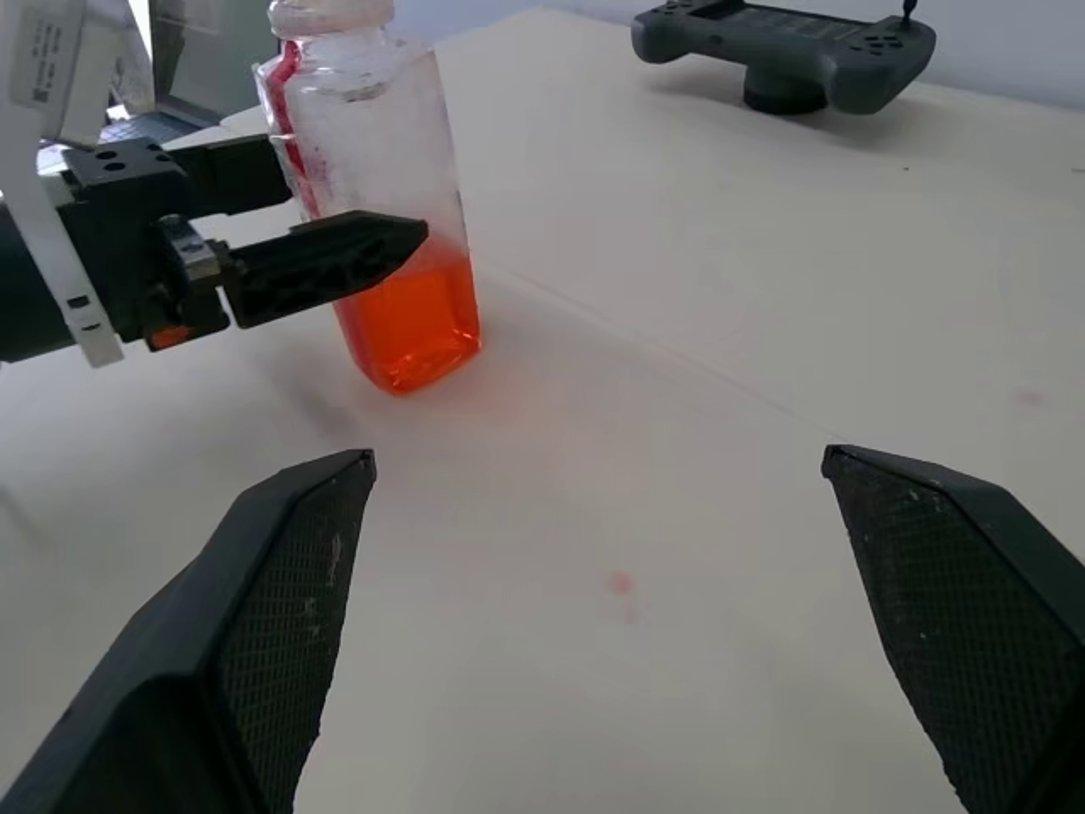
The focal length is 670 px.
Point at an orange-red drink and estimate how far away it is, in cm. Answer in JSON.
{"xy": [407, 323], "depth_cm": 27.1}
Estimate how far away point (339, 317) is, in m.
0.266
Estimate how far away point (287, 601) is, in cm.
7.0
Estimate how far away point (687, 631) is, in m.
0.197
